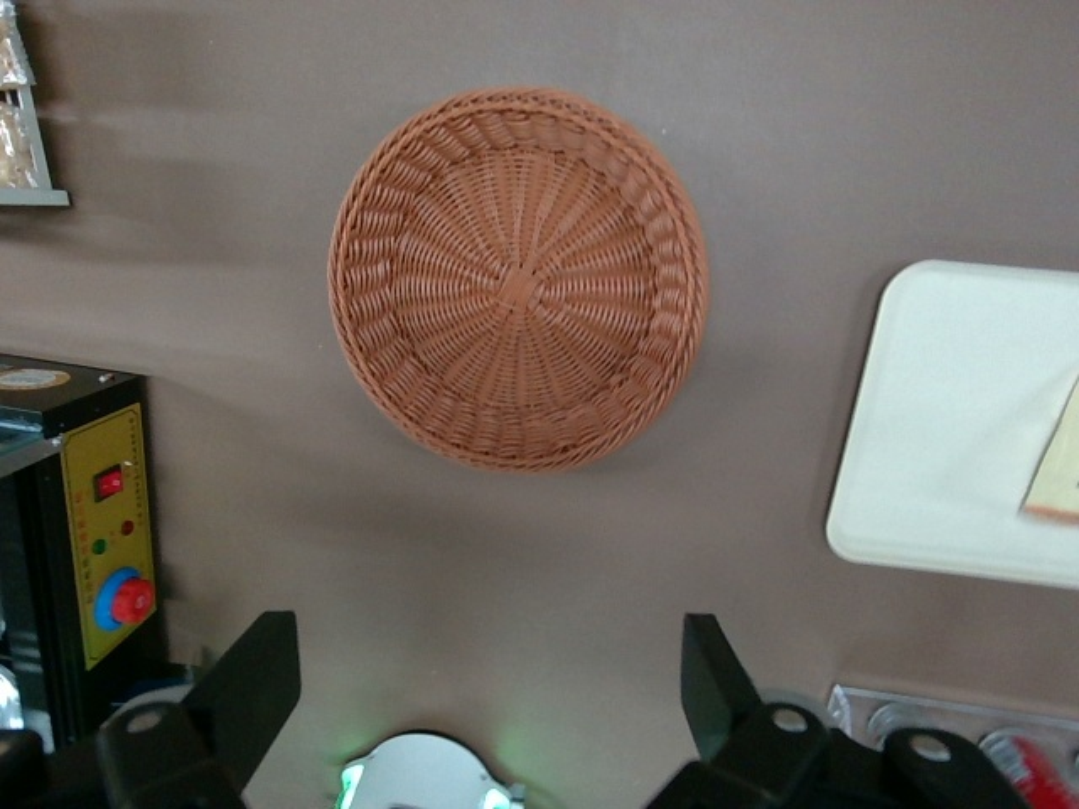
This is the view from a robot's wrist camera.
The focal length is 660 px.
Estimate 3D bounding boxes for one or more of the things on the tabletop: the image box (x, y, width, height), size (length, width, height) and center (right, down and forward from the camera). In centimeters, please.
- brown wicker basket: [329, 88, 379, 384]; [28.2, 28.2, 5.9]; [-1.9, -9.1, 52.6] cm

